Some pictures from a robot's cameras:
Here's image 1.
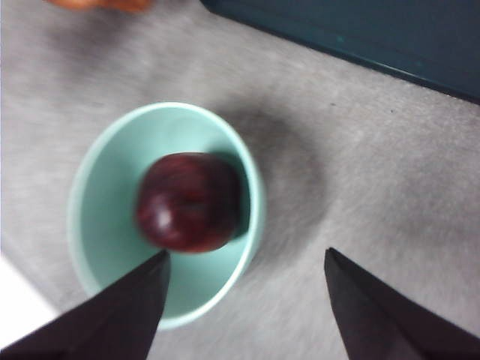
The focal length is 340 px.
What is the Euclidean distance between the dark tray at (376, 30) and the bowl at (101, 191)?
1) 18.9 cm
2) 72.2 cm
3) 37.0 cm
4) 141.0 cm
1

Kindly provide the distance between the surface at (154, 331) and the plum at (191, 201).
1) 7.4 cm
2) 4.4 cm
1

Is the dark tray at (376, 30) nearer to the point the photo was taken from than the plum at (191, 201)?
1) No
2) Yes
1

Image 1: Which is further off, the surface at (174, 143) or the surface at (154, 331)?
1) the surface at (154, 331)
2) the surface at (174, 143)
2

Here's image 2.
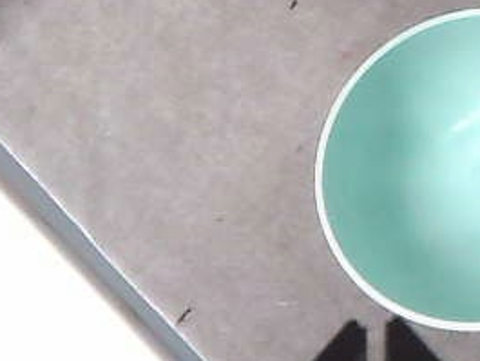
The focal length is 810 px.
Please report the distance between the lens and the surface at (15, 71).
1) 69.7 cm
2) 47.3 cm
2

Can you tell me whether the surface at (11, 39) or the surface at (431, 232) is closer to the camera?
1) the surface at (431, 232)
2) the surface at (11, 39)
1

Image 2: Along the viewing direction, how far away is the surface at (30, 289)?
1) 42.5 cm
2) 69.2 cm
1

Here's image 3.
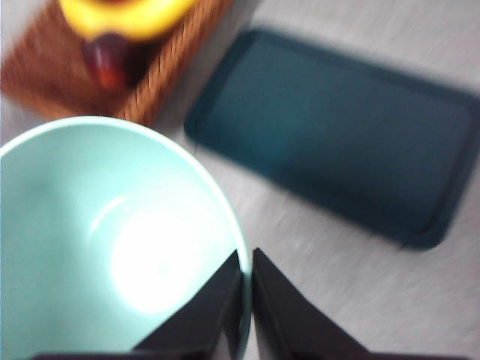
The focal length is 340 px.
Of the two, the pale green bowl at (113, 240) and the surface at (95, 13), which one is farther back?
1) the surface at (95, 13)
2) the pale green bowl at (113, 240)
1

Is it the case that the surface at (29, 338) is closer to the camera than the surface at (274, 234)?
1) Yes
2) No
1

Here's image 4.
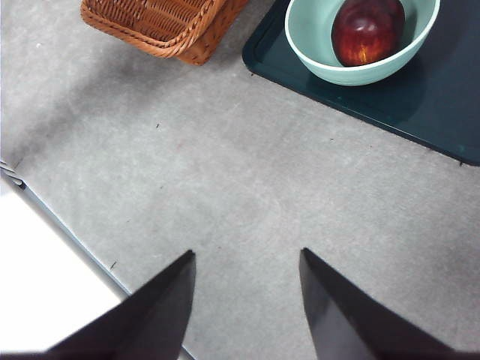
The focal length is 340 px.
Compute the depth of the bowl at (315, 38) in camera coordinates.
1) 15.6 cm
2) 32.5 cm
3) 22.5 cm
2

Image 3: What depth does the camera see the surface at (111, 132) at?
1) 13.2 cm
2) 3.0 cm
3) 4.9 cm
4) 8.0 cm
1

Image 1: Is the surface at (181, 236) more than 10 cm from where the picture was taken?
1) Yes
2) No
1

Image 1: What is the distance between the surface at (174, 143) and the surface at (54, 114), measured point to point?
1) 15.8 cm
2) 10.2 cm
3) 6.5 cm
1

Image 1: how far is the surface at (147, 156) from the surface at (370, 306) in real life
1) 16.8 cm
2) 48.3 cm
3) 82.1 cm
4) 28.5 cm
1

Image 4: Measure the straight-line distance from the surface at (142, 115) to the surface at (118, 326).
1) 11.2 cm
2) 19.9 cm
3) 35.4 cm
3

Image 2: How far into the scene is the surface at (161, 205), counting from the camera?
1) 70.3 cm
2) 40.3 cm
2

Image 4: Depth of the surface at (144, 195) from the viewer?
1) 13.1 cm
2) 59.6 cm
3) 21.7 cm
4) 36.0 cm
4

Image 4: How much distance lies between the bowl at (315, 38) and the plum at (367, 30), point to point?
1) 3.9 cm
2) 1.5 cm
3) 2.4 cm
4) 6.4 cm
4

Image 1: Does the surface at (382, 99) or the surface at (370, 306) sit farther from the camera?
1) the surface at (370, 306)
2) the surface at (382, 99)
2

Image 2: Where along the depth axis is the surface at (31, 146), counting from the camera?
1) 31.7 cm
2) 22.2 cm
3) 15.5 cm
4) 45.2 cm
4

